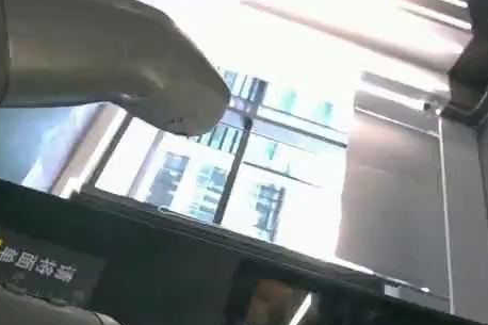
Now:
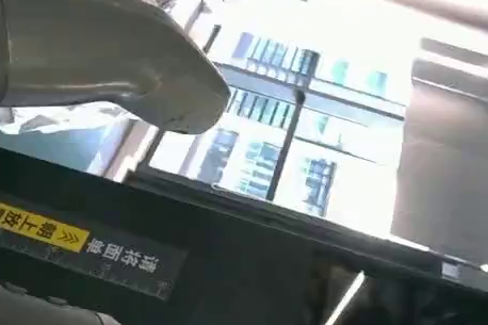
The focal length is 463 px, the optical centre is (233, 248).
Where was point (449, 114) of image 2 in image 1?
[388, 143]
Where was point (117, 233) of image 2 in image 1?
[35, 243]
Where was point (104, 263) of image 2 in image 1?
[18, 272]
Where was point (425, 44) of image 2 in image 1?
[367, 77]
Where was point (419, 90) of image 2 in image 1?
[361, 119]
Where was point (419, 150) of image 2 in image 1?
[361, 177]
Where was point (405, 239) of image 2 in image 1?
[349, 262]
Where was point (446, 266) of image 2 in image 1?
[388, 288]
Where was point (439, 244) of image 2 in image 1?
[381, 267]
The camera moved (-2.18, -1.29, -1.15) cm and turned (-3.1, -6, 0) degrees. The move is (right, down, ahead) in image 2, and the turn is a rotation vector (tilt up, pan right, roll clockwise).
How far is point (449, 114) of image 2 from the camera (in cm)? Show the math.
In image 1: (388, 143)
Lens distortion: small
Without the rotation = (388, 143) rotated by (3.1, 6, 0) degrees = (447, 111)
Shift in y = 111 - 114 = -3 px, too small to triangulate
Depth by eye ≈ 339.8 cm
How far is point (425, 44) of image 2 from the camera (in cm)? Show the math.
In image 1: (367, 77)
Lens distortion: small
Without the rotation = (367, 77) rotated by (3.1, 6, 0) degrees = (425, 41)
Shift in y = 41 - 44 = -3 px, too small to triangulate
Depth by eye ≈ 344.1 cm
